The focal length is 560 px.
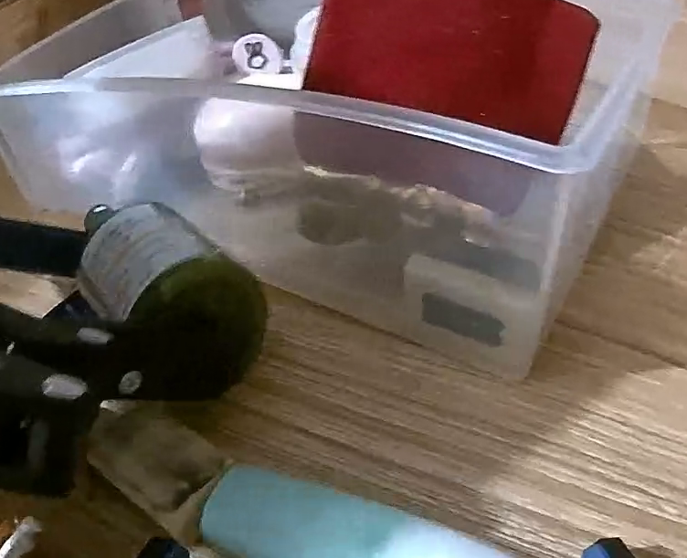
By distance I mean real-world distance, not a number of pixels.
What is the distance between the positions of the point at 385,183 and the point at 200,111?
53 millimetres

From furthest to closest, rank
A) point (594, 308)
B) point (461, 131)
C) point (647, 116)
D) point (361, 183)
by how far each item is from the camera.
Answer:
1. point (647, 116)
2. point (594, 308)
3. point (361, 183)
4. point (461, 131)

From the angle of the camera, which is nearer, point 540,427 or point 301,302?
point 540,427

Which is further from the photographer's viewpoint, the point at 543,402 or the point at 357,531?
the point at 543,402

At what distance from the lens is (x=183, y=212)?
0.613 ft

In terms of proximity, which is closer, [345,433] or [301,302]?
[345,433]

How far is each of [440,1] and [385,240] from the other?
0.07 metres

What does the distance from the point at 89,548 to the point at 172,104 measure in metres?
0.12

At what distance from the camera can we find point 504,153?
0.313ft

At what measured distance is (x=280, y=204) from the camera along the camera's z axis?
151mm

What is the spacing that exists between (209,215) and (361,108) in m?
0.08

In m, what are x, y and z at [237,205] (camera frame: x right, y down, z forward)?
(-0.031, -0.022, 0.164)

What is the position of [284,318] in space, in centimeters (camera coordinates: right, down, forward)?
(-1.8, 1.2, 17.5)

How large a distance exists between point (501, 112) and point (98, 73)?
0.510ft

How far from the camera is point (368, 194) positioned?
129 millimetres

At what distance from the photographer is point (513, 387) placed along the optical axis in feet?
0.47

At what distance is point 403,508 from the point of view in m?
0.12

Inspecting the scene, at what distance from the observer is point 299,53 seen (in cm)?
17.3

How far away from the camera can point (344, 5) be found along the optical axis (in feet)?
0.47

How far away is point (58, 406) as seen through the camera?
0.08m

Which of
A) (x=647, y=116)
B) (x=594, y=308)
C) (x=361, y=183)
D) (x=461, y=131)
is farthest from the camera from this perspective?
(x=647, y=116)

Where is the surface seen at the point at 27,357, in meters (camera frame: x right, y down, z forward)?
(-0.058, 0.012, 0.092)

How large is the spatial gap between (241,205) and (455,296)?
68 millimetres
